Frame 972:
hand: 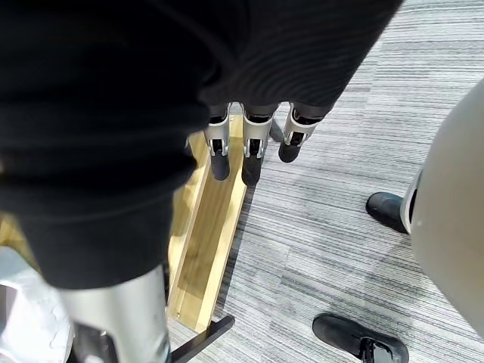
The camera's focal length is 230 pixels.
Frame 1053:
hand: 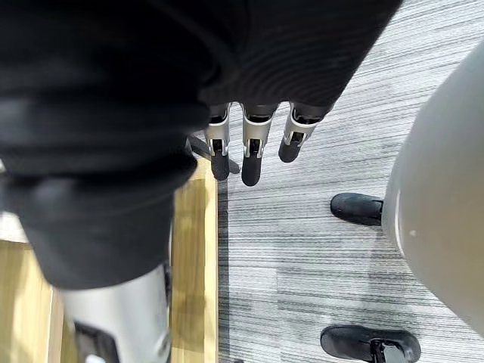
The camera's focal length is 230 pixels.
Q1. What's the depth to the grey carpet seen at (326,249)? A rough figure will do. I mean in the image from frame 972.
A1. 54 cm.

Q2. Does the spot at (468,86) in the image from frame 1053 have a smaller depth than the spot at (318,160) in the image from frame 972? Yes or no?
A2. Yes.

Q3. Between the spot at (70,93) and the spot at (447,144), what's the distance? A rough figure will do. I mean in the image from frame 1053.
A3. 16 cm.

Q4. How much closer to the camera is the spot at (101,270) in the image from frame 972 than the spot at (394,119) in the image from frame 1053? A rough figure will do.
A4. 47 cm.

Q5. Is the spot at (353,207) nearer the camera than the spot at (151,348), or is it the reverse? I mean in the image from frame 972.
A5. The spot at (151,348).

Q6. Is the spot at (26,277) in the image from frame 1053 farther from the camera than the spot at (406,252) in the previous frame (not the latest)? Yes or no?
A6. No.

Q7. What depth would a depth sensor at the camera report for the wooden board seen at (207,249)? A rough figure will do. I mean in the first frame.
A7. 57 cm.

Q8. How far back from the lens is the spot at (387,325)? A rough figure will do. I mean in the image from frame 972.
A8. 47 cm.

